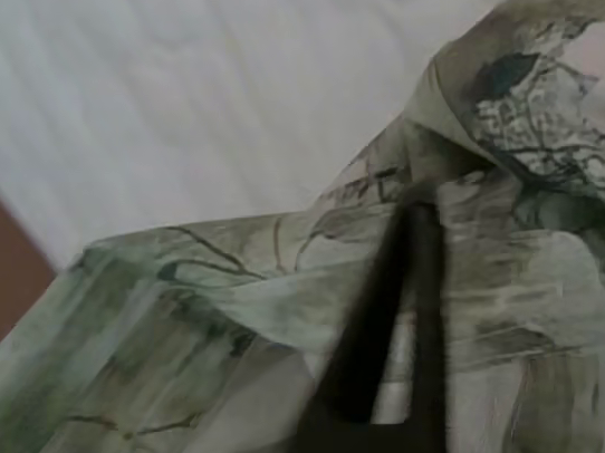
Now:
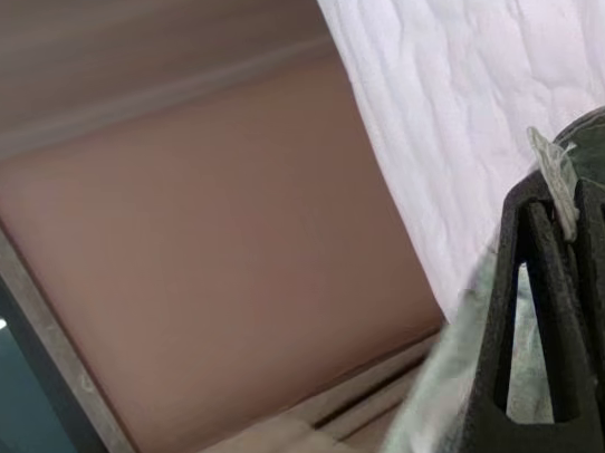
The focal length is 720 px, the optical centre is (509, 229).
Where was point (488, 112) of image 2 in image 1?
[104, 90]
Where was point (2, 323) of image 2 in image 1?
out of view
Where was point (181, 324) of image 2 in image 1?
out of view
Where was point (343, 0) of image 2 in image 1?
out of view
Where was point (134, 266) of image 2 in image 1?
out of view
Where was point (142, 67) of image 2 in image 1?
out of view
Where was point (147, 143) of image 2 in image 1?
out of view
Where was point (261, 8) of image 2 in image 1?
out of view
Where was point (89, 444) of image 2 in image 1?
out of view
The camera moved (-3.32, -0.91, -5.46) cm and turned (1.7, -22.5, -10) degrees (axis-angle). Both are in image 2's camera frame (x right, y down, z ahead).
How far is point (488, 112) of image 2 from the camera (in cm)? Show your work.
In image 1: (104, 90)
Lens distortion: small
Without the rotation = (104, 90) rotated by (-1.7, 22.5, 10) degrees = (446, 90)
Parallax in x = 446 - 488 = -42 px
Pixels from centre = 446 - 509 = -63 px
Depth = (focal length · move right - pixels from centre · move ahead) / parallax = (720 · (-3.32) - (-63) · (-5.46)) / (-42) = (-2390.4 - 343.98) / (-42) = -2734.38 / (-42) = 65.1 cm
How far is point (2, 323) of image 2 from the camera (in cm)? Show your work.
In image 1: out of view, so can't triangulate
Estimated depth ≈ 138.5 cm
